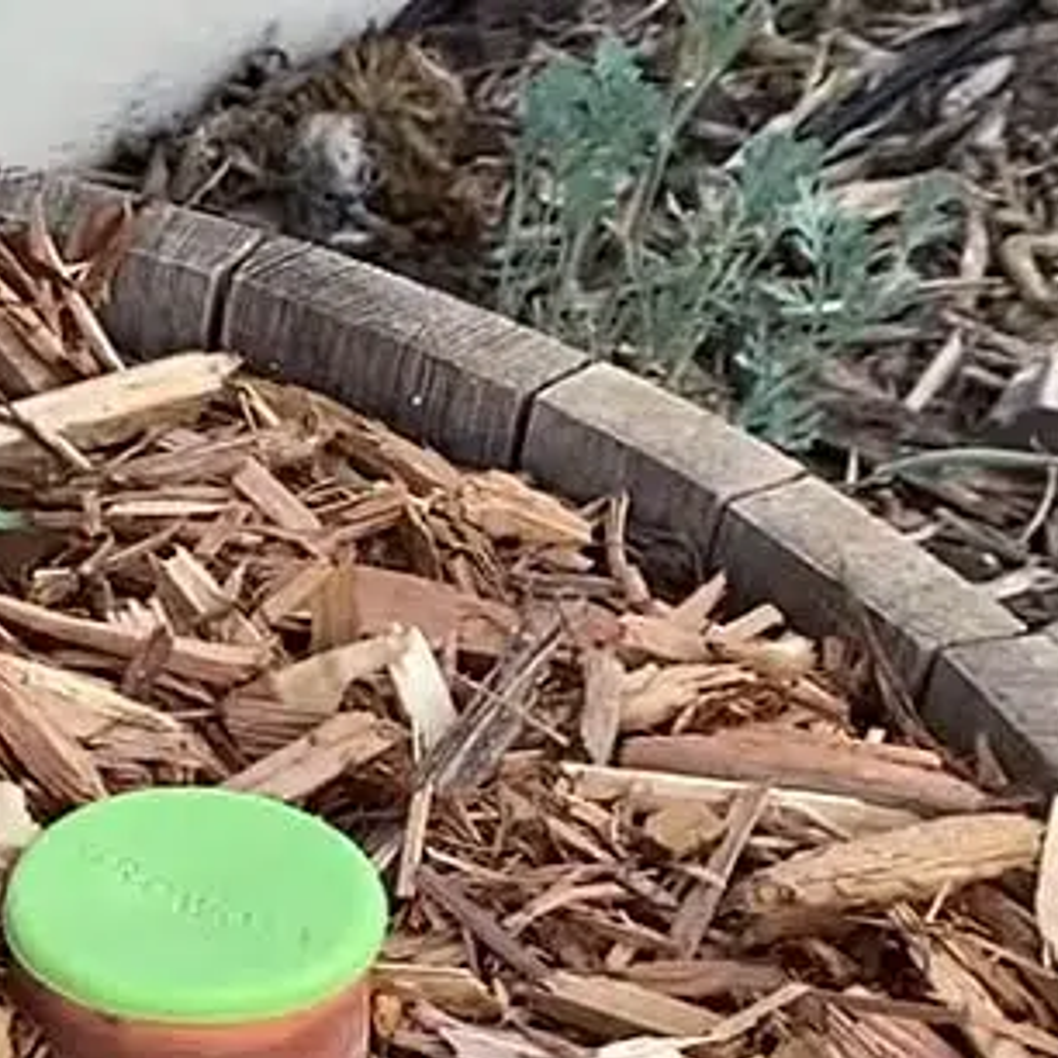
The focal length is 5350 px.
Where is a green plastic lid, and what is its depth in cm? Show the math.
Location: (195, 907)
Opposite edges: (5, 907), (385, 911)
Size in the image = √((385 - 5)² + (911 - 907)²) = 380 px
Actual size ≈ 7.5 cm
Distance = focal length · actual size / size in the image = 5350 · 7.5 / 380 = 105.6 cm
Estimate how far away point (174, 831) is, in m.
1.074
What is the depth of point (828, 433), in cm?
163.3
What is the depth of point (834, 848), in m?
1.129
